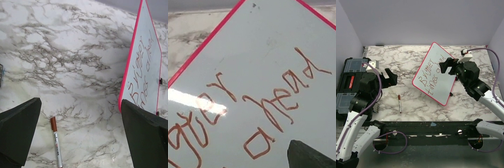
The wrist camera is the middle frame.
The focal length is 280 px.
camera range to the spot at (178, 67) (centimetres)	60.4
the spot at (178, 67) to the whiteboard at (329, 132) straight line (centimetres)	36.4
depth to the spot at (271, 109) (centimetres)	36.1
distance from camera to the spot at (264, 79) (centimetres)	37.0
nearer of the spot at (286, 98) and the spot at (183, 151)	spot at (183, 151)
distance from the spot at (177, 130) to the spot at (183, 151) (centimetres)	2.6
the whiteboard at (329, 132) observed depth (centimetres)	37.1
